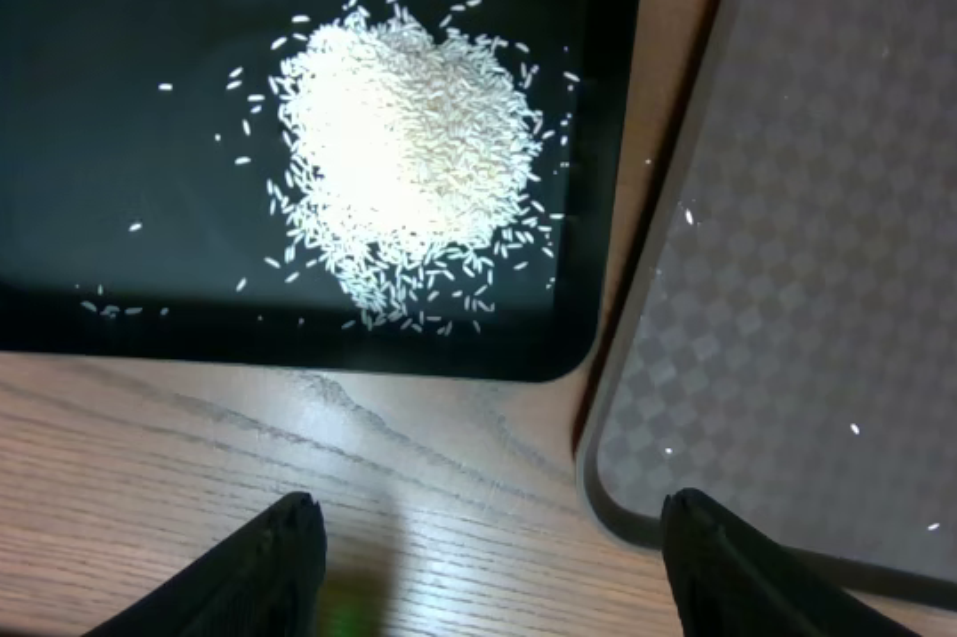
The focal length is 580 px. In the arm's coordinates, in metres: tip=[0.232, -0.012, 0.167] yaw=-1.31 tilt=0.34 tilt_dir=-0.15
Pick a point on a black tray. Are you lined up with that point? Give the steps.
Black tray: at (79, 153)
Going straight down, the gripper lands at: (432, 335)
Offset right in the image ≈ -0.146 m
Offset up in the image ≈ 0.078 m
Image right, in the arm's axes = (cos(yaw), sin(yaw)) = (cos(-1.31), sin(-1.31)) = (0.258, -0.966)
Image up, in the arm's axes = (-sin(yaw), cos(yaw)) = (0.966, 0.258)
Move = offset right × image right + offset up × image up = -0.146 × (0.258, -0.966) + 0.078 × (0.966, 0.258) = (0.038, 0.161) m
Goal = tip + move = (0.232, -0.012) + (0.038, 0.161) = (0.270, 0.149) m
Length of the move = √(0.038² + 0.161²) = 0.165 m
Lined up (within 0.02 m)? 0.165 ≥ 0.02, so no
